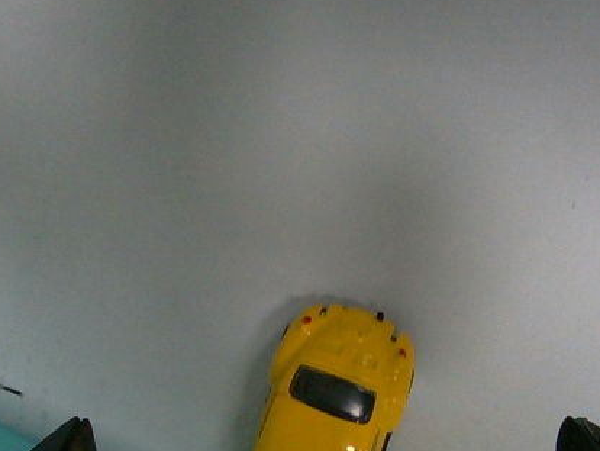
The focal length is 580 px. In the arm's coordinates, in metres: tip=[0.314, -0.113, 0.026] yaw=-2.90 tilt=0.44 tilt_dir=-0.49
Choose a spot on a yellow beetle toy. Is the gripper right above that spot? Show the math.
Yellow beetle toy: at (326, 441)
Going straight down, the gripper lands at: (387, 303)
Gap right in the image: about -0.011 m
Gap up in the image: about -0.034 m
Image right, in the arm's axes = (cos(yaw), sin(yaw)) = (cos(-2.90), sin(-2.90)) = (-0.971, -0.239)
Image up, in the arm's axes = (-sin(yaw), cos(yaw)) = (0.239, -0.971)
Move = gap right * image right + gap up * image up = -0.011 * (-0.971, -0.239) + (-0.034) * (0.239, -0.971) = (0.003, 0.036) m
Target = tip + move = (0.314, -0.113) + (0.003, 0.036) = (0.317, -0.077) m
Length of the move = sqrt(0.003^2 + 0.036^2) = 0.036 m
Lined up (within 0.02 m)? 0.036 >= 0.02, so no
